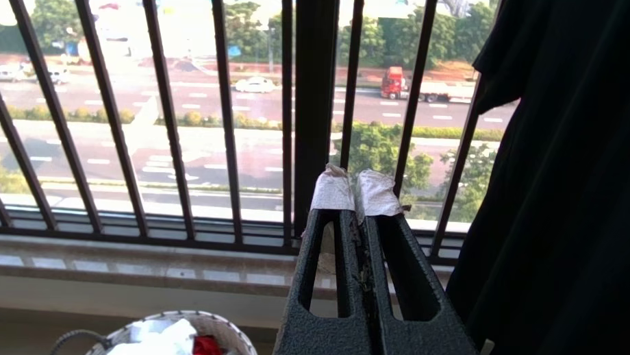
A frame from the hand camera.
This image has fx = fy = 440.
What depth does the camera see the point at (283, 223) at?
Roughly 120.6cm
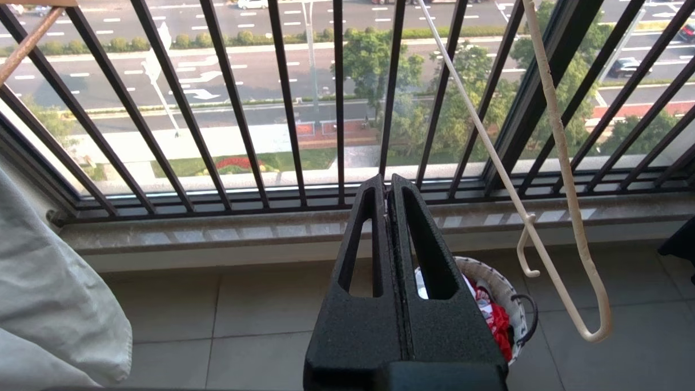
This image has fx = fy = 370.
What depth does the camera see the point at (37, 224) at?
Roughly 62.9cm
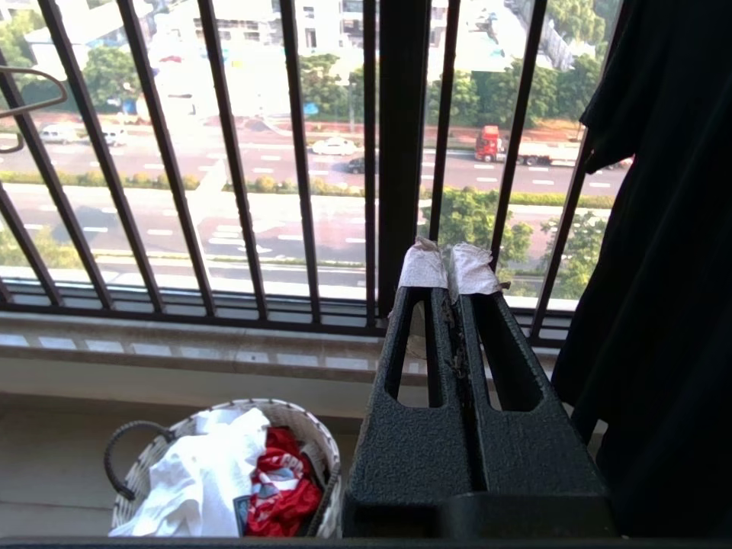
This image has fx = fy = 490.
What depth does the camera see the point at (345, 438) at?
Roughly 136.5cm
